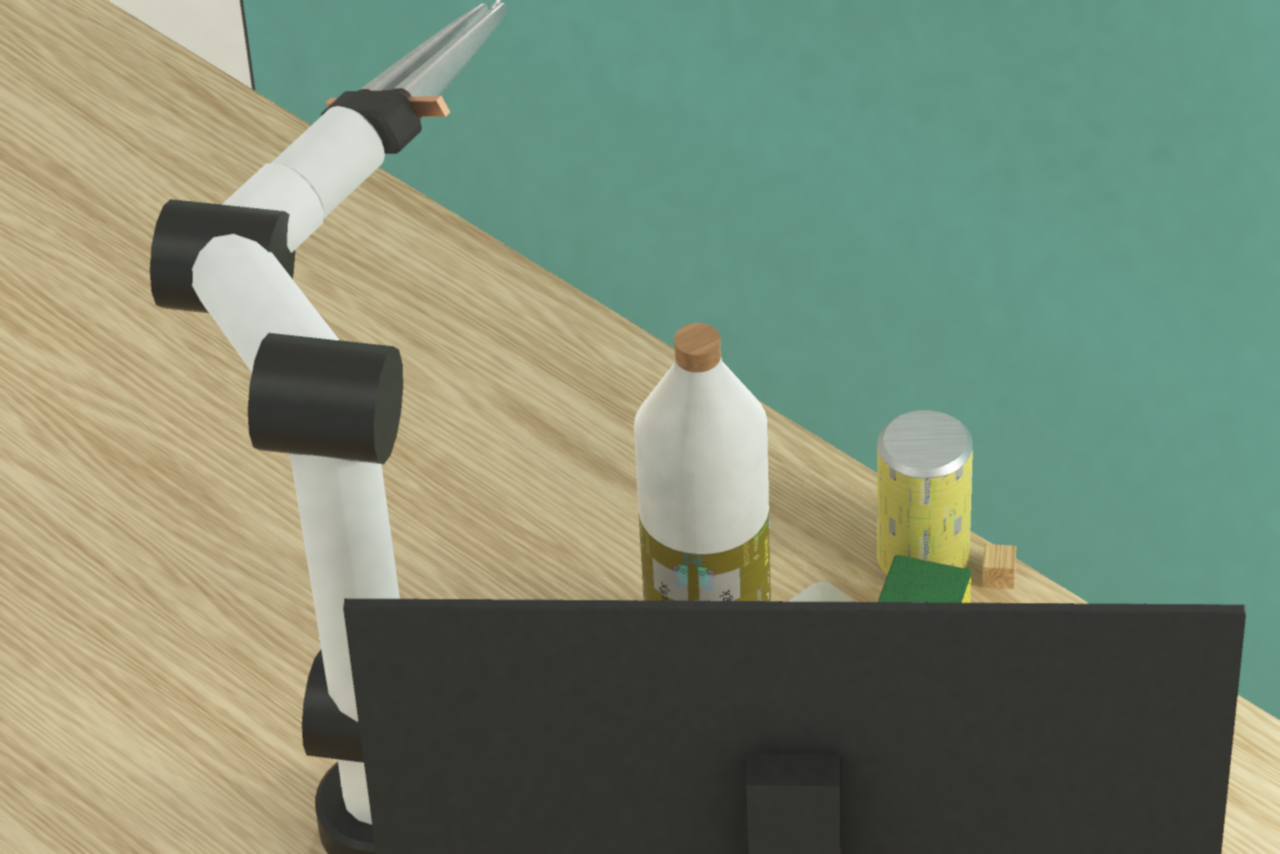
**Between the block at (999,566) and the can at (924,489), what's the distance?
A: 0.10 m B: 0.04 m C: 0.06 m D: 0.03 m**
A: 0.10 m

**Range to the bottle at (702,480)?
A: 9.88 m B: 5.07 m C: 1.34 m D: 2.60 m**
D: 2.60 m

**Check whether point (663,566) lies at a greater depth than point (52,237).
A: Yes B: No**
B: No

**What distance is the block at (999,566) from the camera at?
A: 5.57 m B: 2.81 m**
B: 2.81 m

